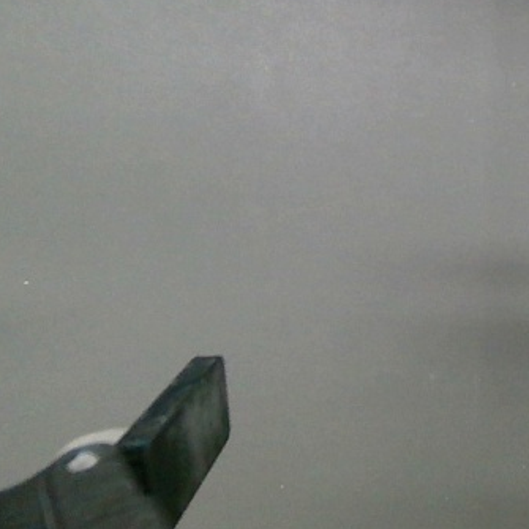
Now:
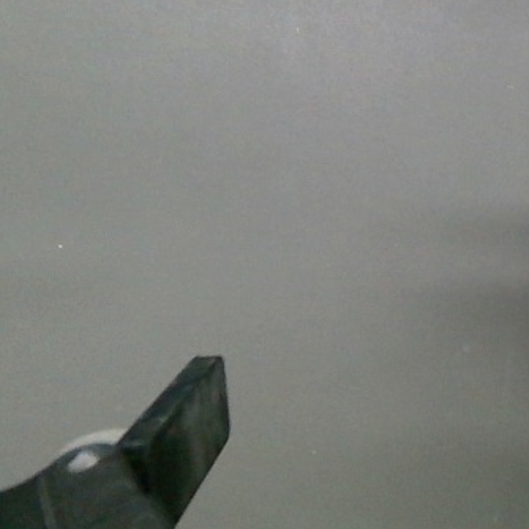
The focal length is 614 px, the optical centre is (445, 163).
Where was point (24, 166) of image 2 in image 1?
out of view
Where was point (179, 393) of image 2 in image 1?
on the gripper
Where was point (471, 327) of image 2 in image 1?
[437, 355]
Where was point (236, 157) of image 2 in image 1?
[204, 191]
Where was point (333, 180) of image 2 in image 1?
[301, 213]
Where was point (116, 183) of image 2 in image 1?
[84, 219]
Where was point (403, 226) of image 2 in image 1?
[369, 257]
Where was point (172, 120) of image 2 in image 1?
[142, 156]
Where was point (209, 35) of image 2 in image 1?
[179, 73]
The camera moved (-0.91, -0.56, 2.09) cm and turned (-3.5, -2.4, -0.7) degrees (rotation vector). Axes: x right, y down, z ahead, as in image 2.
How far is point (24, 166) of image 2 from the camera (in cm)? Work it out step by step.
Match in image 1: out of view, so can't triangulate
Depth ≈ 55.9 cm
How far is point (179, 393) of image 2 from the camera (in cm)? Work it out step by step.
Match in image 1: it moves with the camera, so can't triangulate
Depth ≈ 13.0 cm
